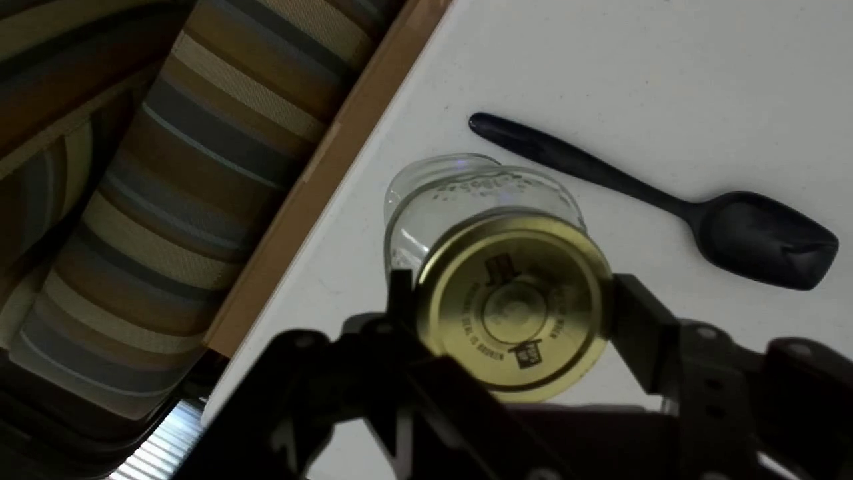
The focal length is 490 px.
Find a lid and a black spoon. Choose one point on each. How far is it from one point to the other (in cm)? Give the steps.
Lid: pixel (514, 277), depth ≈ 15.1 cm
Black spoon: pixel (760, 239), depth ≈ 31.8 cm
Gap across the image ≈ 19.0 cm
Depth gap = 31.8 − 15.1 = 16.7 cm
Straight-line distance = √(gap across the image² + depth gap²) = √(19.0² + 16.7²) = 25.3 cm
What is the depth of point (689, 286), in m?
0.349
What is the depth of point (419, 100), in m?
0.309
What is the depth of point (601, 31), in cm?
30.4
